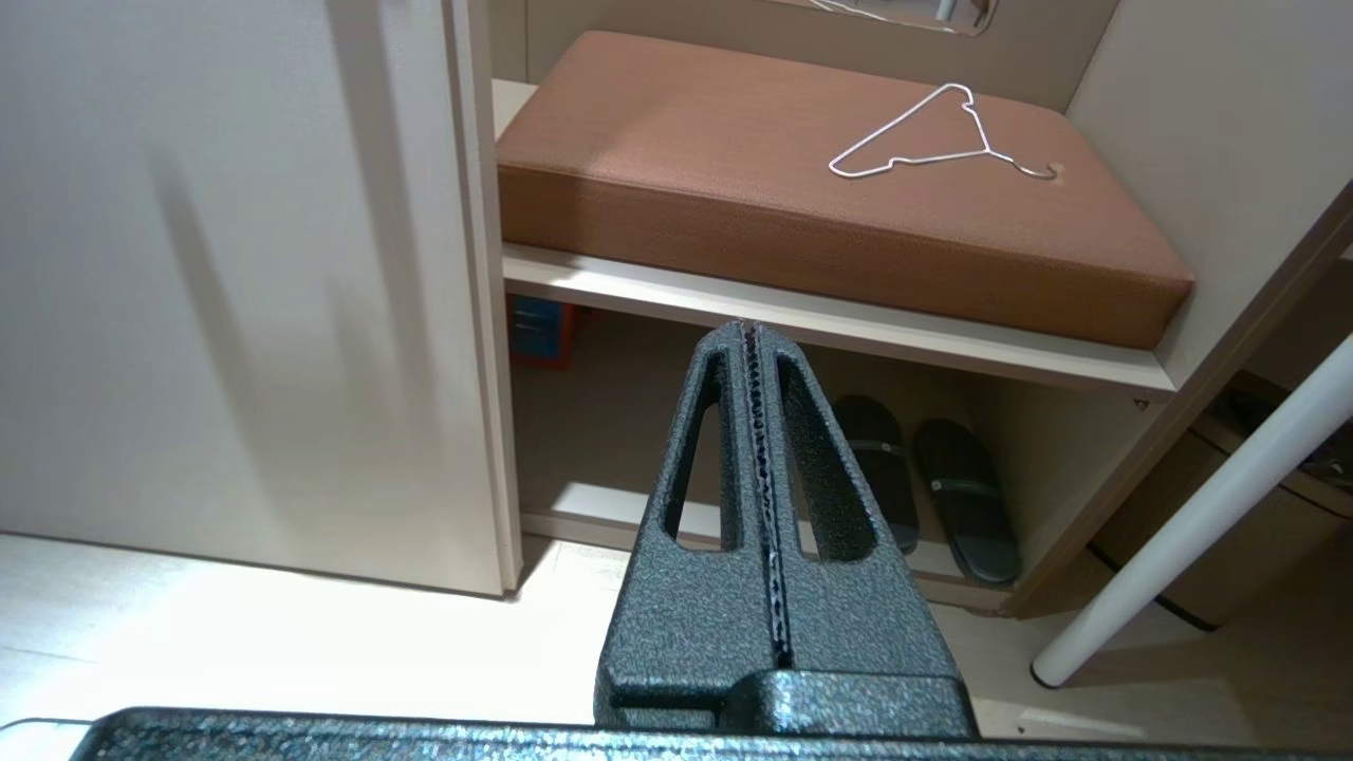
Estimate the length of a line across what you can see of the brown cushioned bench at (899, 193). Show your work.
Actual size ≈ 66.0 cm
Edges: (508, 127), (1164, 239)
Apparent size = √((1164 − 508)² + (239 − 127)²) = 665 px
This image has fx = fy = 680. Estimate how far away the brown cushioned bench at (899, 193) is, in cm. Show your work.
Distance = focal length × actual size / apparent size = 680 × 66.0 / 665 = 67.5 cm
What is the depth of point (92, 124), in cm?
48.1
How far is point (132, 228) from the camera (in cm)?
53.7
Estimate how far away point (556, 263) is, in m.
0.677
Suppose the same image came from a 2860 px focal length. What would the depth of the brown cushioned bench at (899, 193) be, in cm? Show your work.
Distance = focal length × actual size / apparent size = 2860 × 66.0 / 665 = 283.8 cm
